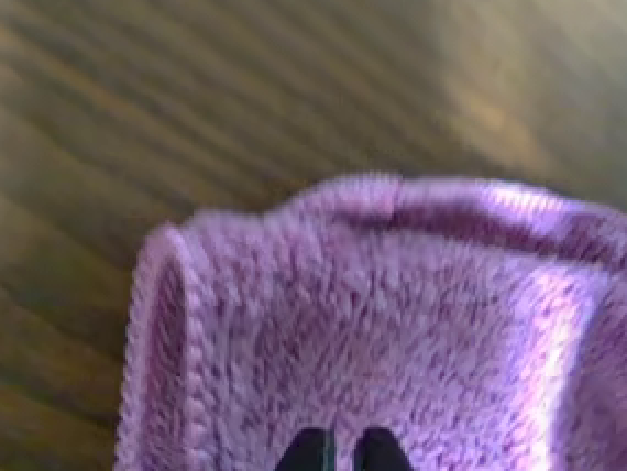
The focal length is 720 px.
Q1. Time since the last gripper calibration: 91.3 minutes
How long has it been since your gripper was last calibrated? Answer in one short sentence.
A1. It has been 91.3 minutes since the last gripper calibration.

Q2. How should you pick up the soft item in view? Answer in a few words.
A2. pinch a raised fold gently

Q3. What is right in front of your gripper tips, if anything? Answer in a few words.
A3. a pinkish-purple fuzzy cloth

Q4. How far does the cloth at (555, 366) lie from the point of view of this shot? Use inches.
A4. From the viewpoint of this photo, the cloth at (555, 366) is 5.5 inches away.

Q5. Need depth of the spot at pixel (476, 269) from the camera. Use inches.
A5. The spot at pixel (476, 269) sits 4.9 inches from the camera.

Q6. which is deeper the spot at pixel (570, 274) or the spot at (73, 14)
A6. Looking at the spot at pixel (570, 274) and the spot at (73, 14), the one further back is the spot at pixel (570, 274).

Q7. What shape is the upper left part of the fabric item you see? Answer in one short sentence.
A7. It forms a rounded corner with a folded, raised edge.

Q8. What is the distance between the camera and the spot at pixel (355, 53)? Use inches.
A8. Measured from the camera, the spot at pixel (355, 53) is 5.1 inches away.

